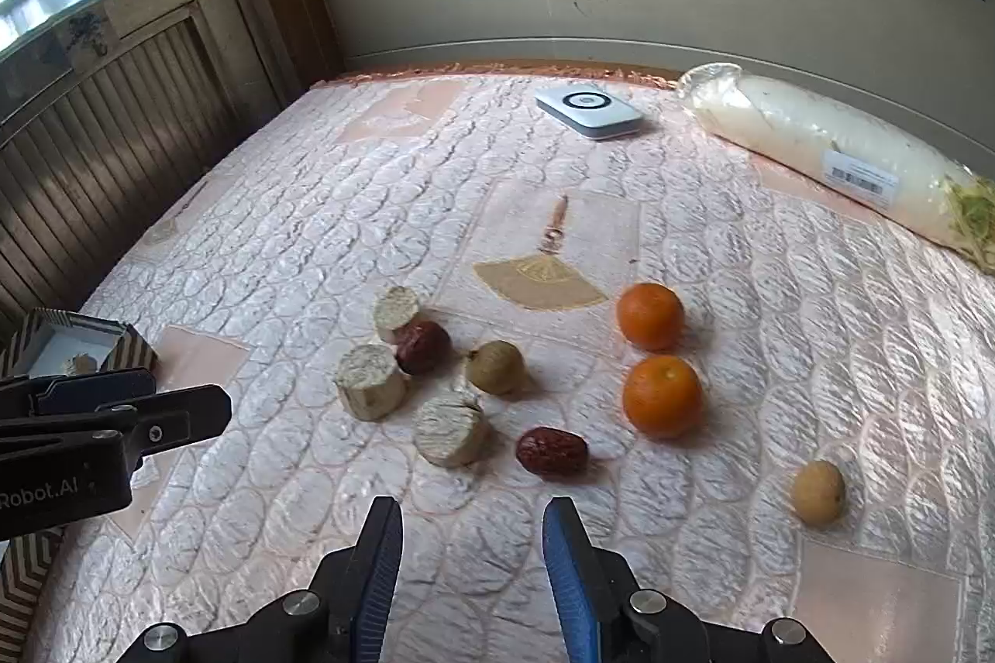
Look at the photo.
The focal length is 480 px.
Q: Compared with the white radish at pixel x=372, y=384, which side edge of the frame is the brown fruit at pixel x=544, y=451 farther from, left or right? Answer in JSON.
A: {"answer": "left"}
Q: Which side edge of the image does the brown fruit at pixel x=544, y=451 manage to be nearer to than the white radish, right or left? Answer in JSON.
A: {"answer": "right"}
